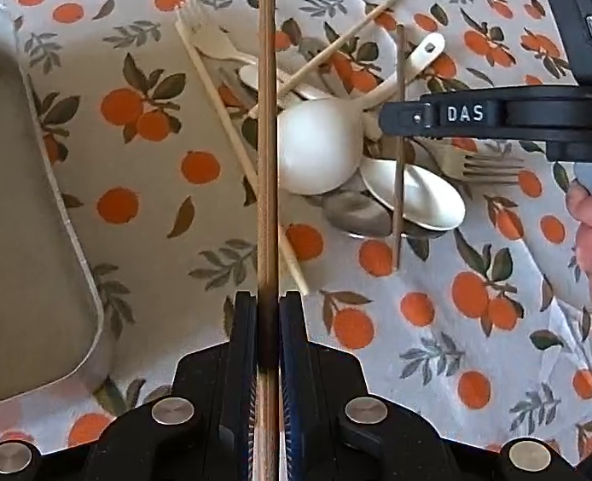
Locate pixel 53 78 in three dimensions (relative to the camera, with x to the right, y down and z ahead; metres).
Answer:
(-0.146, -0.094, 0.280)

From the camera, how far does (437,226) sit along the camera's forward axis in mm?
276

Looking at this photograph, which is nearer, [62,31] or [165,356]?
[165,356]

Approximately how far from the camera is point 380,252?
28.3 centimetres

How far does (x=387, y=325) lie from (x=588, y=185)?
0.12 meters

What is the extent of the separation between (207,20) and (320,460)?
1.032 feet

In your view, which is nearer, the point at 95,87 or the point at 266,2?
the point at 266,2

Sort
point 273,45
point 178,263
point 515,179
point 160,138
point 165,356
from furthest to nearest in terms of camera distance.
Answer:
point 515,179
point 160,138
point 178,263
point 165,356
point 273,45

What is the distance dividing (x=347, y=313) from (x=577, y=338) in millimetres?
152

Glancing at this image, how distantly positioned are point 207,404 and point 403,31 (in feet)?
1.10

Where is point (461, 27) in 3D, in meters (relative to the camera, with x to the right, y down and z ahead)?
(0.139, -0.172, 0.392)

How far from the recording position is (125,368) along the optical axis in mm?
225

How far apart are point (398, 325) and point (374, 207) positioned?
68 millimetres

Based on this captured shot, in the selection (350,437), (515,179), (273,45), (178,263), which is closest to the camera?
(350,437)

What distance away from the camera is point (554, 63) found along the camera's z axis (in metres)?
0.41

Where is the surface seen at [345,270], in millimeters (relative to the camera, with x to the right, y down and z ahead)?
(26, 16, 273)

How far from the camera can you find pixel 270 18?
0.515ft

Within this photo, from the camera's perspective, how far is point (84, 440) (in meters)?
0.21

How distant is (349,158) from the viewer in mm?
282

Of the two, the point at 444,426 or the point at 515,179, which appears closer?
the point at 444,426

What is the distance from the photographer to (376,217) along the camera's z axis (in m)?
0.29

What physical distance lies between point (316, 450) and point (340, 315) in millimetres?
184

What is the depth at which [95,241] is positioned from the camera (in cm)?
24.6
